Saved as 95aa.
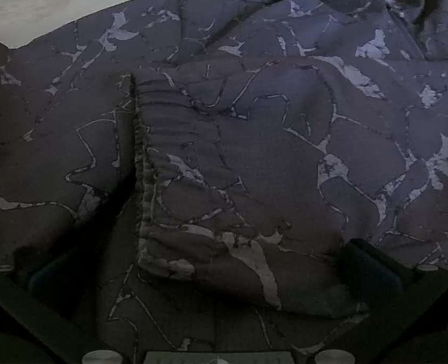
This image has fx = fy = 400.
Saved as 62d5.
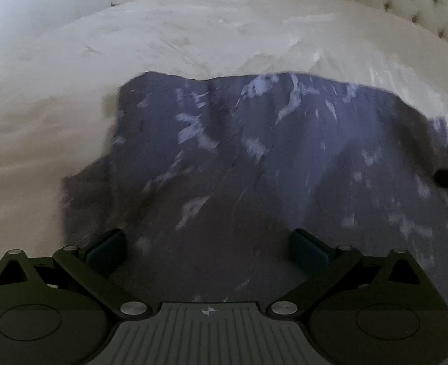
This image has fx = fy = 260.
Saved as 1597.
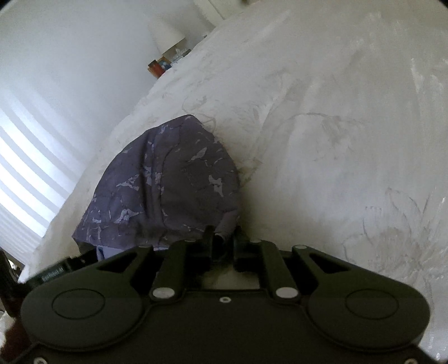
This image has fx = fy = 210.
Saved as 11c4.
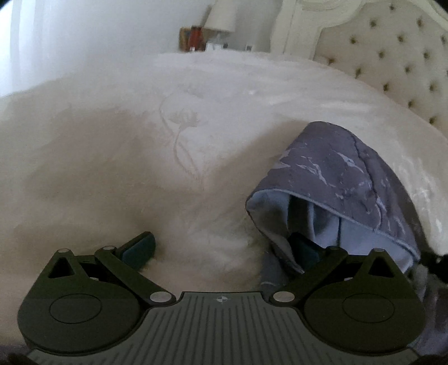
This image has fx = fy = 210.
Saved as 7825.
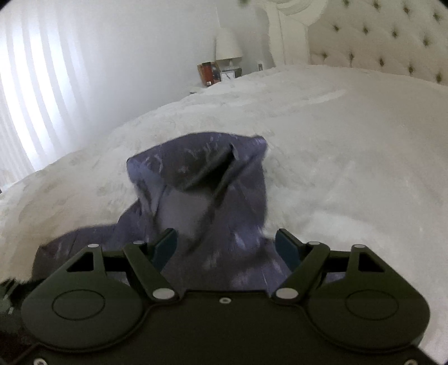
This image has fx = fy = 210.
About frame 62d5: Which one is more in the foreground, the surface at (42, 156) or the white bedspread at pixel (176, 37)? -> the surface at (42, 156)
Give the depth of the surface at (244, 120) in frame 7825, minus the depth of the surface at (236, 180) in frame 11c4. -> 32.1 cm
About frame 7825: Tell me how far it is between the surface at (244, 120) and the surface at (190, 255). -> 36.4 cm
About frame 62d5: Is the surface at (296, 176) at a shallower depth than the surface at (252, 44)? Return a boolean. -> true
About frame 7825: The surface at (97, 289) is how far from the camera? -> 5.2 cm
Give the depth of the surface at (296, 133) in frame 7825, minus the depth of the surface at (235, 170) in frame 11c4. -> 21.9 cm
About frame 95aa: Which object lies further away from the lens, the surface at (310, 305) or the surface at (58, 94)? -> the surface at (58, 94)
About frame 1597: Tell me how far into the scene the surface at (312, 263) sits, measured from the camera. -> 7.1 cm
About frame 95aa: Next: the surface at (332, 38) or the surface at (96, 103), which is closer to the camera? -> the surface at (96, 103)
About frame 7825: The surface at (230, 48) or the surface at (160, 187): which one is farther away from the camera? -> the surface at (230, 48)
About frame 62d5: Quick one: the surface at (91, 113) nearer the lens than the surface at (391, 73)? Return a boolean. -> true
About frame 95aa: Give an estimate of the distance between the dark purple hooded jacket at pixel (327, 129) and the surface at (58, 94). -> 12.6 cm
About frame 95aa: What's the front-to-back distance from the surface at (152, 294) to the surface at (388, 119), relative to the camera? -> 6.4 cm
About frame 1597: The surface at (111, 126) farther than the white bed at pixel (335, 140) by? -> 103.1 cm
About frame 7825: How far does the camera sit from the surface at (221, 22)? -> 120.3 cm
